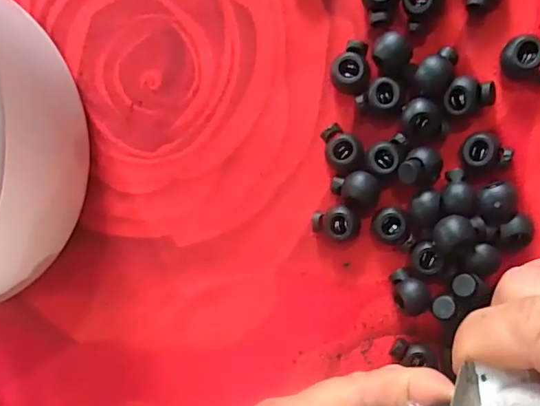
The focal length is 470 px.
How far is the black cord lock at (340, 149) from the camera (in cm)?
19.2
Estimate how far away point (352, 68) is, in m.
0.182
